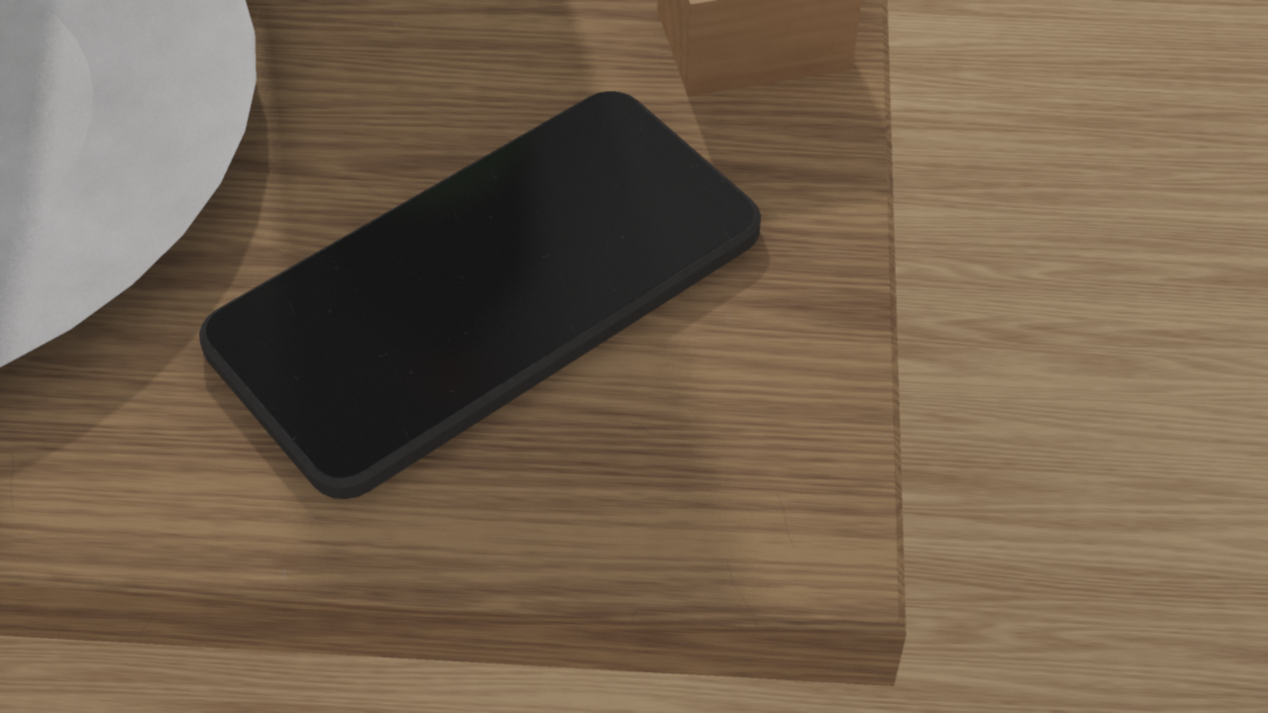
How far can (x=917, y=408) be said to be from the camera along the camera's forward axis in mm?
1308

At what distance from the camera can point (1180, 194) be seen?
4.696ft

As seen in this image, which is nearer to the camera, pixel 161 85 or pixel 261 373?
pixel 261 373

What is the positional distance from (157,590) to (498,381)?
0.321 feet

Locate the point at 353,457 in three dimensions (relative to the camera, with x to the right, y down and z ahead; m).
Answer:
(-0.069, 0.025, 0.458)

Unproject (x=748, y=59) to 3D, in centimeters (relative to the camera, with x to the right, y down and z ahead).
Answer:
(3.3, -8.6, 53.9)

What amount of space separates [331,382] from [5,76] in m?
0.157

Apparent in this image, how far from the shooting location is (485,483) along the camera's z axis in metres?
0.463

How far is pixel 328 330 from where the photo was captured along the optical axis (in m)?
0.482

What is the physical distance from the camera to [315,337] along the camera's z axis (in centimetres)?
48.1

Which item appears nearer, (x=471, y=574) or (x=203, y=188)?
(x=471, y=574)

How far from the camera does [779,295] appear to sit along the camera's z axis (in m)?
0.500

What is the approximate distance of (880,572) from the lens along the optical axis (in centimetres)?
44.8

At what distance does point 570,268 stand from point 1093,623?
2.626 ft

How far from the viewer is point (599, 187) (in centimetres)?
51.3

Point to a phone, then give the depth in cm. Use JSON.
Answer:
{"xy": [475, 291], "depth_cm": 49.0}

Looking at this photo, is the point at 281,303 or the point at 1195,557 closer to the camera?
the point at 281,303

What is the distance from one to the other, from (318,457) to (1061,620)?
84.0cm
